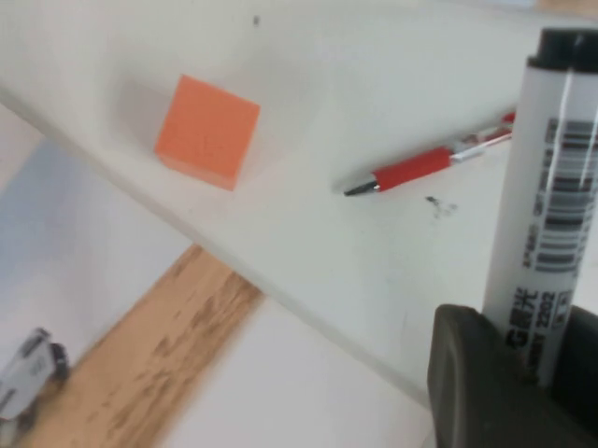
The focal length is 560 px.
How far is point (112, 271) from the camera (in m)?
0.26
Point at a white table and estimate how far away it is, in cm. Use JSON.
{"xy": [328, 84], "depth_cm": 27.9}
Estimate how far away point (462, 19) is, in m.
0.29
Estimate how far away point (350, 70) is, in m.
0.28
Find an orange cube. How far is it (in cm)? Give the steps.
Location: (206, 130)
Opposite edges: (191, 175), (223, 91)
Size in the image = sqrt((223 - 191)**2 + (175 - 91)**2) = 90 px
Actual size ~ 4.0 cm
Distance = focal length * actual size / size in the image = 560 * 4.0 / 90 = 24.9 cm
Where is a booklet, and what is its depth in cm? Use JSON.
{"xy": [92, 245], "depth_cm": 25.8}
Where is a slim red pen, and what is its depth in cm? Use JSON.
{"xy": [426, 167], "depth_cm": 28.6}
